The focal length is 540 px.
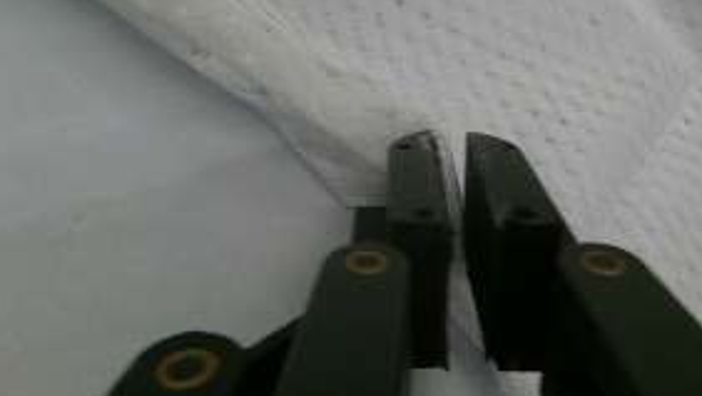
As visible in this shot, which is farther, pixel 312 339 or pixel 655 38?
pixel 655 38

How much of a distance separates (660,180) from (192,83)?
0.14 meters

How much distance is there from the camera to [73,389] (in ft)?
0.37

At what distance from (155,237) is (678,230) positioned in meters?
0.14

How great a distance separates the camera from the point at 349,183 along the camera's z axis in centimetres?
12.0

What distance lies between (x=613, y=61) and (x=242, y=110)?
0.11 meters

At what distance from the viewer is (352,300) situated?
0.07m

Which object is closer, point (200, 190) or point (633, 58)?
point (200, 190)

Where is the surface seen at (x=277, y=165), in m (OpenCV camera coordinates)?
(-0.015, -0.007, 0.116)

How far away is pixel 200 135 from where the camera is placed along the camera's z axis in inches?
5.05

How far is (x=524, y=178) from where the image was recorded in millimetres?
90

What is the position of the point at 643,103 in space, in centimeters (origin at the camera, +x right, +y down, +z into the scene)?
(9.0, -2.9, 15.8)

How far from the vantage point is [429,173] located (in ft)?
0.31

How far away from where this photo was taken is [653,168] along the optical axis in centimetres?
15.8

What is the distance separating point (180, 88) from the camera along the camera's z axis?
0.381 feet

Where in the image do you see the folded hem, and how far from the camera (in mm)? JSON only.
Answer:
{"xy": [367, 165], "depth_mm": 118}

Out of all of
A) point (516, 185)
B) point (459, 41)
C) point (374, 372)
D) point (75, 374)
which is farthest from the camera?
point (459, 41)

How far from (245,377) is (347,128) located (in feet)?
0.22
